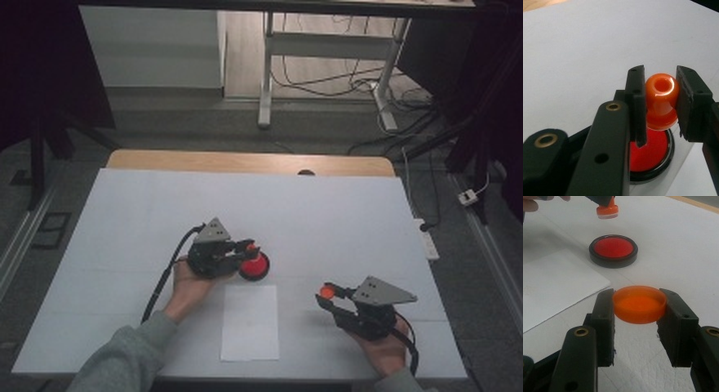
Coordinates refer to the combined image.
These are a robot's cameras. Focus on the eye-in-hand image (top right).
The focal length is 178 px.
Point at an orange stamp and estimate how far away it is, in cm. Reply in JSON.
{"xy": [662, 100], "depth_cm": 9.5}
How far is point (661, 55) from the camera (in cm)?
26.3
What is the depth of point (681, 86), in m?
0.092
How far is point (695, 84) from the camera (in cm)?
8.4
